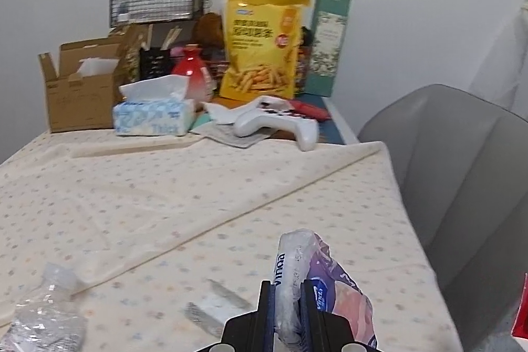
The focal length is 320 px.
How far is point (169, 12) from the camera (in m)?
0.718
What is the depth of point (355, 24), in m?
0.868
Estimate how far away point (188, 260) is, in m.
0.310
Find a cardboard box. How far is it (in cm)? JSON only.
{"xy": [78, 101], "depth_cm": 51.2}
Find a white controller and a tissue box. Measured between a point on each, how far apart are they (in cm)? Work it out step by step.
White controller: at (306, 129), depth ≈ 55.3 cm
Tissue box: at (148, 117), depth ≈ 51.4 cm
Difference in the image plane ≈ 27.5 cm
Depth difference = 55.3 − 51.4 = 3.9 cm
Straight-line distance = √(difference in the image plane² + depth difference²) = √(27.5² + 3.9²) = 27.8 cm
